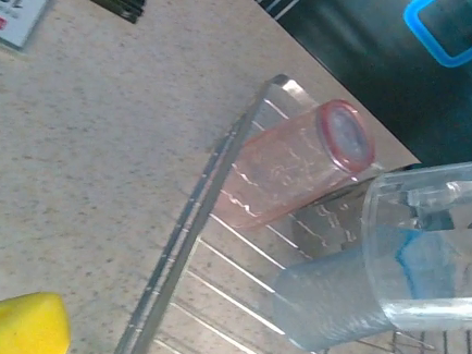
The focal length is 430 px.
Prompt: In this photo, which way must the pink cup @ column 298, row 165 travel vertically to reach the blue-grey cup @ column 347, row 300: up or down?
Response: Down.

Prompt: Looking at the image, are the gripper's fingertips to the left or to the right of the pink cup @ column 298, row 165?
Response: Left.

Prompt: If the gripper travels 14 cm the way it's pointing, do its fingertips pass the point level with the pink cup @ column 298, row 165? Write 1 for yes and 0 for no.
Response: 0

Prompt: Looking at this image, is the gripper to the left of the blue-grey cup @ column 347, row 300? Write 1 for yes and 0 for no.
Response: 1

